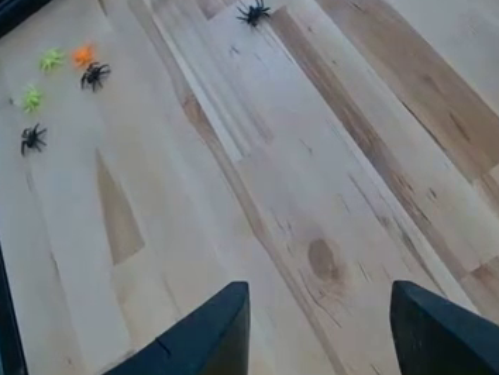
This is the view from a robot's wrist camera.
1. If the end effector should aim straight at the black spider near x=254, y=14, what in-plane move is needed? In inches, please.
Left 2 inches; up 3 inches
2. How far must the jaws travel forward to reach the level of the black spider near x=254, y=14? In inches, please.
14 inches
